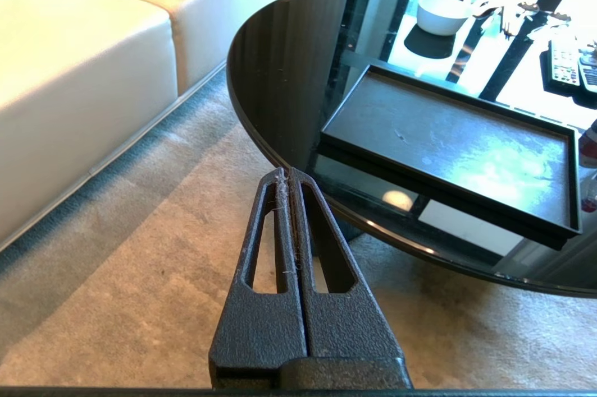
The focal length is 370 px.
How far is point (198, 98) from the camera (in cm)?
139.6
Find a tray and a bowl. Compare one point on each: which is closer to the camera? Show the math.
Tray: at (485, 157), depth ≈ 54.3 cm
Bowl: at (442, 12), depth ≈ 86.9 cm
Depths: 54.3 < 86.9
Closer to the camera: tray
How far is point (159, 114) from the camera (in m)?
1.11
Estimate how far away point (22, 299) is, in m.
0.84
